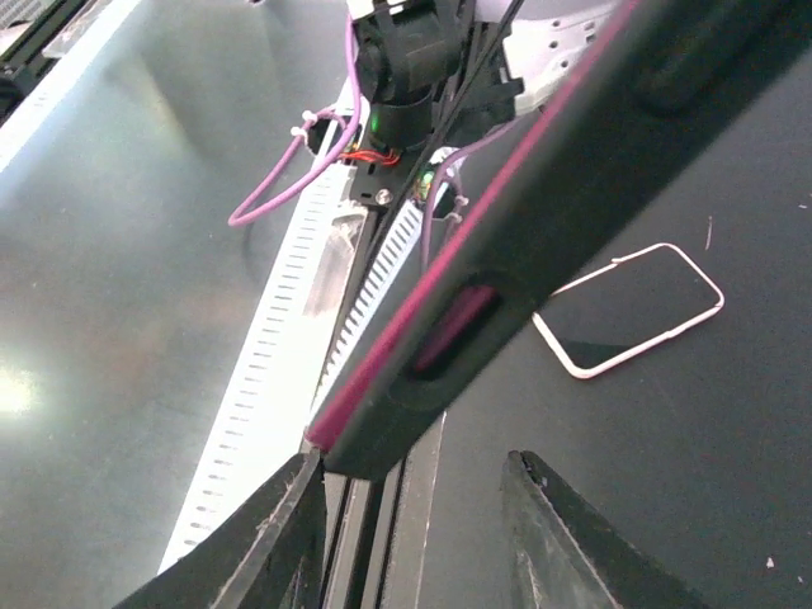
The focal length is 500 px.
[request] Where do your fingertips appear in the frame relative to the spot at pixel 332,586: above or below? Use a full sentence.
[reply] The fingertips appear above the spot at pixel 332,586 in the frame.
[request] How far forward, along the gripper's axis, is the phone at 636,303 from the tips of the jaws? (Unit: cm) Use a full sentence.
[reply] For the fingertips to be even with the phone at 636,303, the arm must advance 31cm.
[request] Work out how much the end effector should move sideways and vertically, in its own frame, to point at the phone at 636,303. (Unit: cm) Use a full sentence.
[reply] The sideways and vertical offset from the gripper's axis to the phone at 636,303 is 19cm right and 11cm down.
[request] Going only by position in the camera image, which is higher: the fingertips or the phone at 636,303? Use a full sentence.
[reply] The phone at 636,303 is higher in the camera image.
